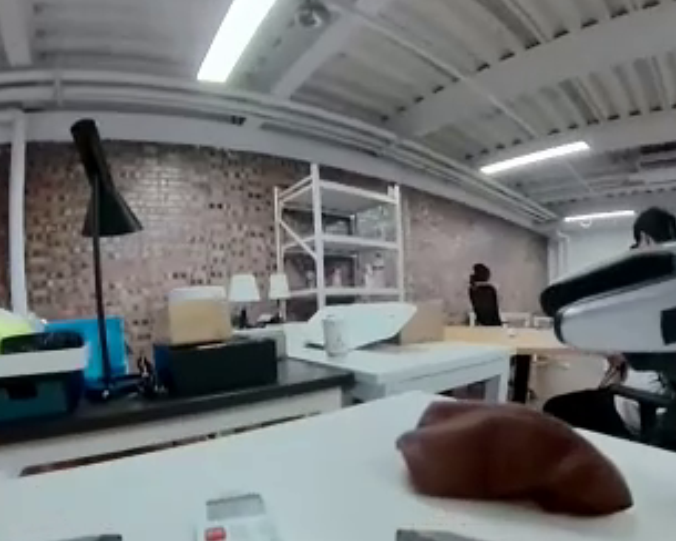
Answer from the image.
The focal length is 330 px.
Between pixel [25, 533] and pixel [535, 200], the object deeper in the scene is pixel [535, 200].
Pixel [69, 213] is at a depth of 2.10 m.
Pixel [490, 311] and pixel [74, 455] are 3.27 m apart.
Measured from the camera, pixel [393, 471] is 0.25 m away.
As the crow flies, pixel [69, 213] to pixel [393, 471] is 2.82 m.
